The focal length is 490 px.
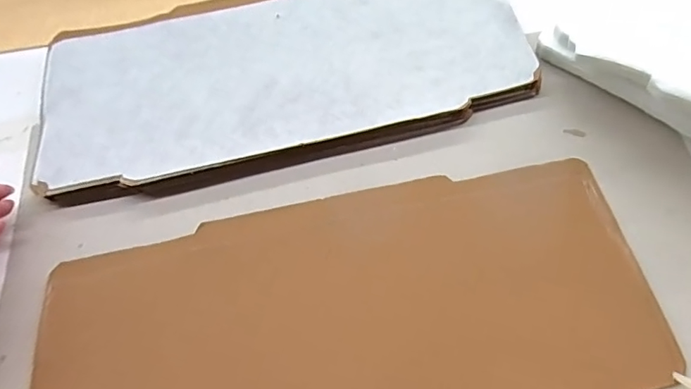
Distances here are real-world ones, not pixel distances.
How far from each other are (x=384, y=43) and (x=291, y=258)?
0.211m

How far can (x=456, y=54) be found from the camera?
0.429 m

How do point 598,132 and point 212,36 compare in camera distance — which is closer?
point 598,132

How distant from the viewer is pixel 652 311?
325 mm

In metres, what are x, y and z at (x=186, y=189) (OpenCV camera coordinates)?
(-0.128, -0.005, 0.413)

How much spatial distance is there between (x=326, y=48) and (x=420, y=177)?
0.149m

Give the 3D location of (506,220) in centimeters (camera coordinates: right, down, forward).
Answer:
(12.4, 2.0, 36.9)

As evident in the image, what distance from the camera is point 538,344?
0.325 m

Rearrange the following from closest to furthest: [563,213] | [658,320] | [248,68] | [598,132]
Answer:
[658,320], [563,213], [598,132], [248,68]

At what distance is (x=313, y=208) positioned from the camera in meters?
0.399

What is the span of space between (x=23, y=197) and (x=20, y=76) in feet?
0.432

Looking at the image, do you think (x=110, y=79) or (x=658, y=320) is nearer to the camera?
(x=658, y=320)

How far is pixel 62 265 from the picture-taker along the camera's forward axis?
398 mm

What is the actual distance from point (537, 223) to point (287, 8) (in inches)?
12.28

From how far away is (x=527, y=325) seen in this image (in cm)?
33.2

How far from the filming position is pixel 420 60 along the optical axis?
432mm

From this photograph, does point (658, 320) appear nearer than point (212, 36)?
Yes

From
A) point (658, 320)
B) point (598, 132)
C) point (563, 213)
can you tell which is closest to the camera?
point (658, 320)

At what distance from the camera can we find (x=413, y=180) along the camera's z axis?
0.403m

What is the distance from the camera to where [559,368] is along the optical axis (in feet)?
1.043

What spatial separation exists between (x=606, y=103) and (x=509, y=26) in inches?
4.33

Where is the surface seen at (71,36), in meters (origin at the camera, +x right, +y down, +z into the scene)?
(-0.263, -0.153, 0.492)

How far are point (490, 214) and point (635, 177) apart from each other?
4.93 inches
